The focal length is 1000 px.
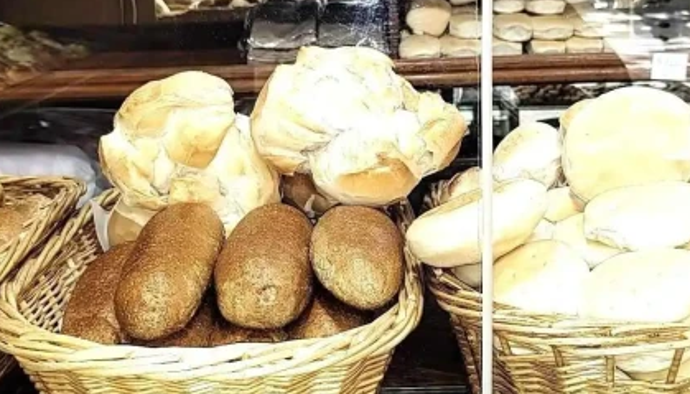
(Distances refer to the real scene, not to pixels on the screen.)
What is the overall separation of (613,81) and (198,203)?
1.28 m

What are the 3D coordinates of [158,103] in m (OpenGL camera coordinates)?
(-0.24, 0.12, -1.27)

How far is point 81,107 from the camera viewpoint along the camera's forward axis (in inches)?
84.6

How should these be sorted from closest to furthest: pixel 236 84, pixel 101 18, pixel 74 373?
pixel 74 373 → pixel 236 84 → pixel 101 18

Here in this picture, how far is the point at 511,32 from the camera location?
85.4 inches

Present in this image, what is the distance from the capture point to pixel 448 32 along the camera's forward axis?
5.94 ft

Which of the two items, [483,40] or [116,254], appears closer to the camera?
[483,40]

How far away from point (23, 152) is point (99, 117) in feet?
0.60

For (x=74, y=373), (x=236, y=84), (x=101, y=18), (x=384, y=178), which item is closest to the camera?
(x=74, y=373)

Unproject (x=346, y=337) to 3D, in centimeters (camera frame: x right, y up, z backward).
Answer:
(0, -14, -98)

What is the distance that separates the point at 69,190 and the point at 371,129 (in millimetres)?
492

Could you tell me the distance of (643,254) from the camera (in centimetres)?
103

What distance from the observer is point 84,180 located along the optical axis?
172cm

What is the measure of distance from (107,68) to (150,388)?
1.26 m

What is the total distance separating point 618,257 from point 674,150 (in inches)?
7.6

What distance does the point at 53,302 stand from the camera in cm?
122

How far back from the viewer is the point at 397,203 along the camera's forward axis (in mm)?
1293

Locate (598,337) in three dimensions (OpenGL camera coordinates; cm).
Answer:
(24, -13, -95)

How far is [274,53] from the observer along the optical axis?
1869mm

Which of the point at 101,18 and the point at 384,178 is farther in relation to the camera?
the point at 101,18

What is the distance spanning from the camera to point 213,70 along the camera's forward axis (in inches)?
73.7

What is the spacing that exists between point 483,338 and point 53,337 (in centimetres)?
43

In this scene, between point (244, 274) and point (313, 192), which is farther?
point (313, 192)
